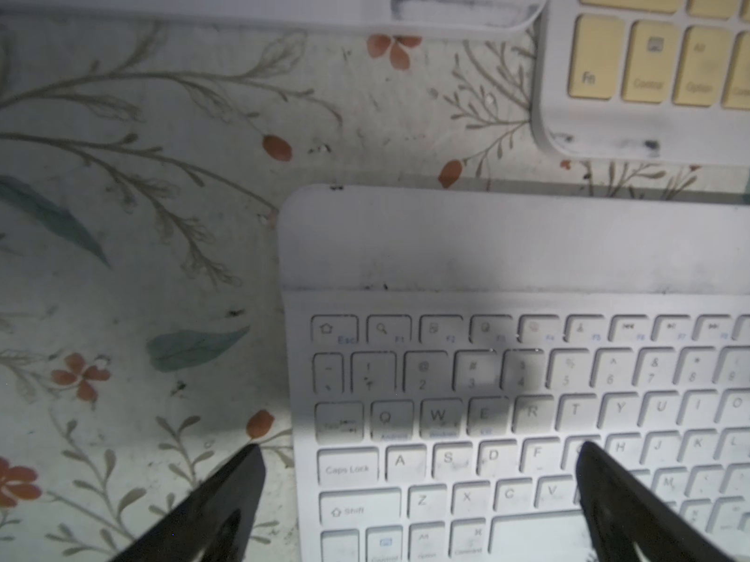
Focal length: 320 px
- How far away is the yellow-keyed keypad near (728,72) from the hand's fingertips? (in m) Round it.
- About 0.14 metres.
